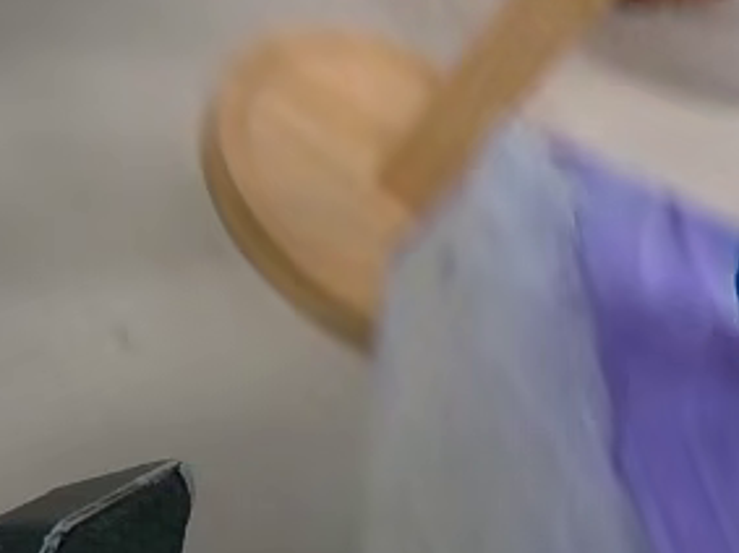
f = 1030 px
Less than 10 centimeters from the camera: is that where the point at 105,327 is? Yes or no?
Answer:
No.
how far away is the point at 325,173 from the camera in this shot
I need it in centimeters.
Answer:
29.7 centimeters.
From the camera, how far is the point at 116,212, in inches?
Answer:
10.4 inches.
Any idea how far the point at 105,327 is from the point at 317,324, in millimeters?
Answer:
57 millimeters.
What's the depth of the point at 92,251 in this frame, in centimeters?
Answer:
25.3 centimeters.
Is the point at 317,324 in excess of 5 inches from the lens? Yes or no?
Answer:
Yes.
